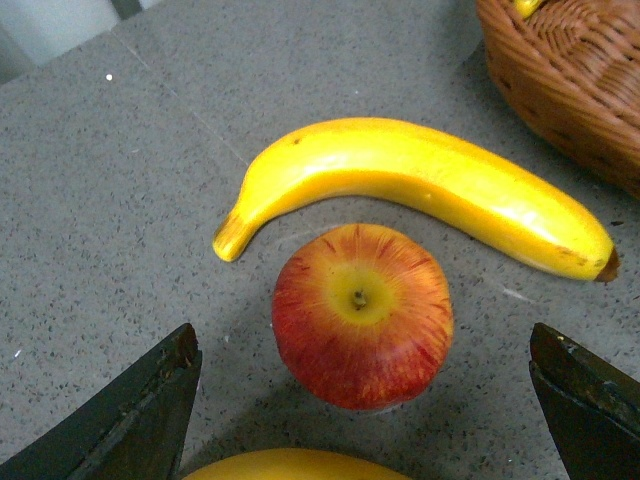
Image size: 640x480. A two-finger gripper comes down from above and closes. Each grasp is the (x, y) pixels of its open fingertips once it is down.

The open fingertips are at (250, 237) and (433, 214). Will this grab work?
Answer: No

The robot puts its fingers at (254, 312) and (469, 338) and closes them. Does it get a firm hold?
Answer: Yes

